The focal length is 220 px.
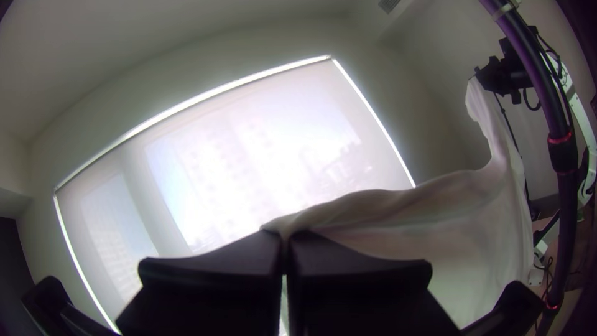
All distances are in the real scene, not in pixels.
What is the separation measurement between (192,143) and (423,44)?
1.969 metres

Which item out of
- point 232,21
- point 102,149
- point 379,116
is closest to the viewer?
point 102,149

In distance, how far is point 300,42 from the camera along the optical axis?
121.2 cm

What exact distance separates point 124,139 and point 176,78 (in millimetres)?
409

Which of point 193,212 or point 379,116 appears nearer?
point 193,212

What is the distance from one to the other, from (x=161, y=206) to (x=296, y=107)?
83.4 cm

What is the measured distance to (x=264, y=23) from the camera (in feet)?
3.842

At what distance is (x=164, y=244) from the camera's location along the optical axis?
79.9 centimetres

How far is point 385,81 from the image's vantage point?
1.353m

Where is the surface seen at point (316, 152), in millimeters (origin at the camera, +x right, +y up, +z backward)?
(166, 103, -1081)

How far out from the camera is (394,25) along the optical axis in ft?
4.113

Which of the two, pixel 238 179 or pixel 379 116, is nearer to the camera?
pixel 238 179

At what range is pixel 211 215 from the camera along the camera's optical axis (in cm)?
88.7

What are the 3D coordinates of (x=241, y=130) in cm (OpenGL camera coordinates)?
(-20.0, 20.1, -100.2)

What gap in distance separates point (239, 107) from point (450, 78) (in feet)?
5.738

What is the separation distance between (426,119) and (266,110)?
127.2 centimetres

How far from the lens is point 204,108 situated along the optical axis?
3.195 ft

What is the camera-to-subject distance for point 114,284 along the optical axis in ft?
2.187

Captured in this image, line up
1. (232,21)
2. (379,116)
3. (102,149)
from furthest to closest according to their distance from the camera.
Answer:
1. (379,116)
2. (232,21)
3. (102,149)

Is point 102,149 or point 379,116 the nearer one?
point 102,149

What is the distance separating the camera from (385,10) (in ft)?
3.872

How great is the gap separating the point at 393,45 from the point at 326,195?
1.607m

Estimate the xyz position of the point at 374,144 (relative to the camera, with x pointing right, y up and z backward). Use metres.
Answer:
(0.539, 0.165, -1.191)
